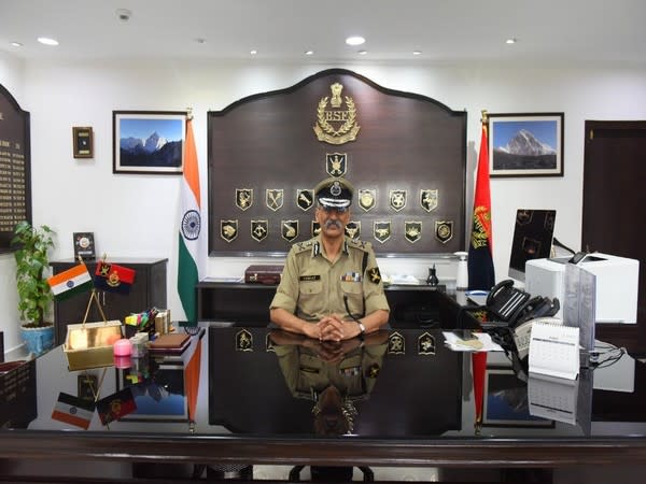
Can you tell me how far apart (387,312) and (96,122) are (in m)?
3.65

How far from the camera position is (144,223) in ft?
14.3

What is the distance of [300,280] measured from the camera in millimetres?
2293

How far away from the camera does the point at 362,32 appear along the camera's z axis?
353 centimetres

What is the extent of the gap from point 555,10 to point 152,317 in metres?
3.31

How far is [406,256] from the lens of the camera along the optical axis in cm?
429

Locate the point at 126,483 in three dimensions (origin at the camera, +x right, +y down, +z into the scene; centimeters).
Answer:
(-48, 59, 107)

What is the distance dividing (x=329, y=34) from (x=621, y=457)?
3.44 metres

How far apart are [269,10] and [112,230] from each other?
2.61 m

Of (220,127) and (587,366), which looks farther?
(220,127)

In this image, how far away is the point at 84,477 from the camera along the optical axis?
3.54 feet

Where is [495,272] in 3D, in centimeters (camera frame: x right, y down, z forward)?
(171, 30, 436)

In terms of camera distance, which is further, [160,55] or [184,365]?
[160,55]

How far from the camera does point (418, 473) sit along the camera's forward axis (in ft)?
3.95

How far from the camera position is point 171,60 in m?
4.24

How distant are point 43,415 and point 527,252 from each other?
2.57 m

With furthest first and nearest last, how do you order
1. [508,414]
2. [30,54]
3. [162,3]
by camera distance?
[30,54], [162,3], [508,414]

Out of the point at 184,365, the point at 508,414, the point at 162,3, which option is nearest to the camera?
the point at 508,414

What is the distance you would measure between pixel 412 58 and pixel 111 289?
3509mm

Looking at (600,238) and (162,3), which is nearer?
(162,3)

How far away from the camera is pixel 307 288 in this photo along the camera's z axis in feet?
7.44

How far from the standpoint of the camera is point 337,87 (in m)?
4.19

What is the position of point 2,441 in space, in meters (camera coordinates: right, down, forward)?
(-0.71, 0.44, 0.98)
